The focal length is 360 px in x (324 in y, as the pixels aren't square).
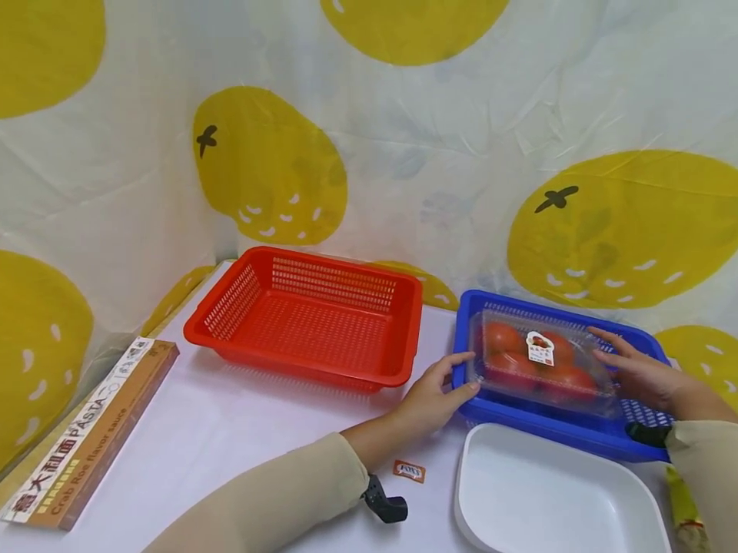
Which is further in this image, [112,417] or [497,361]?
[497,361]

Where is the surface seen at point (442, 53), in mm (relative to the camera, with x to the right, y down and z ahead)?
(95, -321, 468)

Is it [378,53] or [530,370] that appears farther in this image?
[530,370]

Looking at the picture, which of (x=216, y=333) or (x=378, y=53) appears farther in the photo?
(x=216, y=333)

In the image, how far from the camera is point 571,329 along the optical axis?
0.654 meters

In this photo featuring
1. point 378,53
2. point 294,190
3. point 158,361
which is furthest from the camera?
point 294,190

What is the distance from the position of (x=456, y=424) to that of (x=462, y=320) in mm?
183

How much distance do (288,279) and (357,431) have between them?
0.391 metres

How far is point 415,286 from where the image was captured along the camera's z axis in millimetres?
670

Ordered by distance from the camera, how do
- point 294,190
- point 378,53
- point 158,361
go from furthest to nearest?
point 294,190
point 158,361
point 378,53

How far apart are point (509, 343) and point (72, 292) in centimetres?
65.7

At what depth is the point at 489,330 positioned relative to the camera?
63.5 centimetres

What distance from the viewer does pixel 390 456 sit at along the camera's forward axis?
0.450 meters

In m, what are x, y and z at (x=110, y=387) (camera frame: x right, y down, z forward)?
(-0.379, 0.181, 0.524)

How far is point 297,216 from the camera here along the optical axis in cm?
70.5

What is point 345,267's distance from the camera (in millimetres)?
706

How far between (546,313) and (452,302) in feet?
0.583

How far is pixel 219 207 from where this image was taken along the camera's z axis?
75.5cm

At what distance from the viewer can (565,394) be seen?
55.6cm

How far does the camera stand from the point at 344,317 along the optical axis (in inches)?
28.57

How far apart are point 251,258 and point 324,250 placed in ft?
0.482

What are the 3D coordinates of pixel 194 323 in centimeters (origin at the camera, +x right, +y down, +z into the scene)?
(-26.9, 8.0, 55.3)

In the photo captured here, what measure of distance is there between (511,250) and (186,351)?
0.603m
